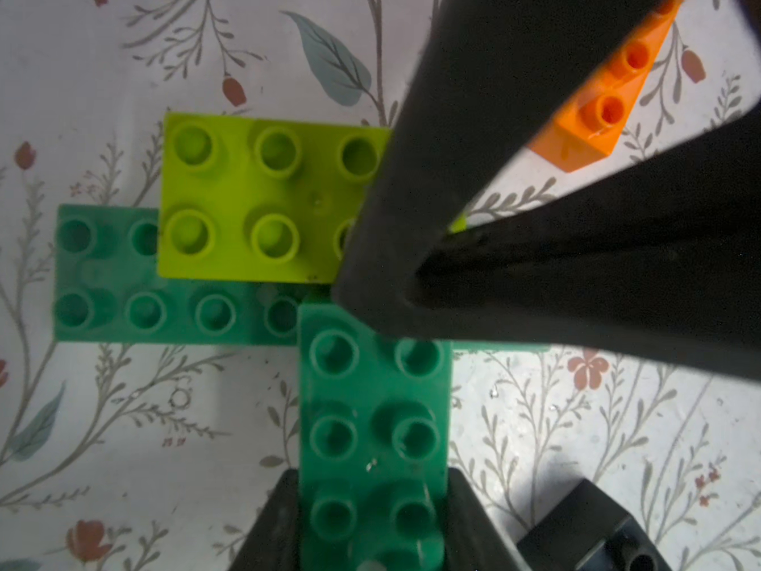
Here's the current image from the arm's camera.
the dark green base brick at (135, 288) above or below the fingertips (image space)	Above
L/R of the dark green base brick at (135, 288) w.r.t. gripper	Left
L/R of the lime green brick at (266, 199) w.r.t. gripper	Left
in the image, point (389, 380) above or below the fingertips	Above
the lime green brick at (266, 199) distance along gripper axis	0.6 inches
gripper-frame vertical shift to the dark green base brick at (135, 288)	Up by 1.6 inches
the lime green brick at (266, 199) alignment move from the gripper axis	Left by 0.9 inches, then up by 2.5 inches
